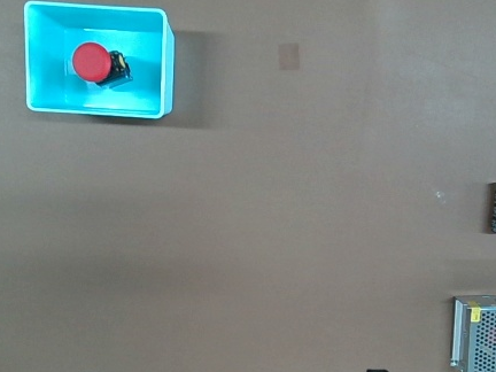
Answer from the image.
Before I do anything, I need to know how wide the red cap is. Use a full sentence. The span of the red cap from edge to edge is 3.8 centimeters.
Camera distance of the red cap? Use a full sentence. Seen from the camera, the red cap lies at a depth of 44.6 centimeters.
Tell me the distance from the camera to the blue bin. Use a full sentence. Seen from the camera, the blue bin lies at a depth of 49.8 centimeters.
